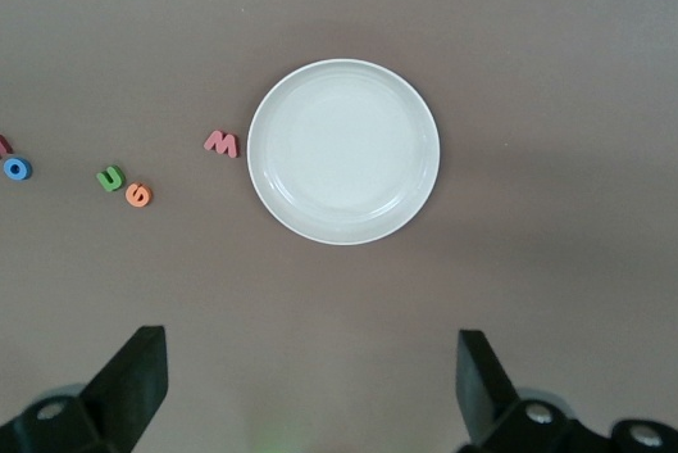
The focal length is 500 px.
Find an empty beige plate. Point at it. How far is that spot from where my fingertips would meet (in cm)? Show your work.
Where the fingertips would meet: at (316, 340), depth ≈ 16.4 cm
Empty beige plate: at (345, 152), depth ≈ 53.0 cm
Forward = object depth − fingertip depth = 53.0 − 16.4 = 36.6 cm
Right of the fingertips ≈ 0.7 cm
Down from the fingertips ≈ -6.8 cm
Distance = √(forward² + right² + down²) = √(36.6² + 0.7² + (-6.8)²) = 37.2 cm
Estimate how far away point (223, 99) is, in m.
0.524
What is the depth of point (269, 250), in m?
0.572
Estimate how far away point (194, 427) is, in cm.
64.7
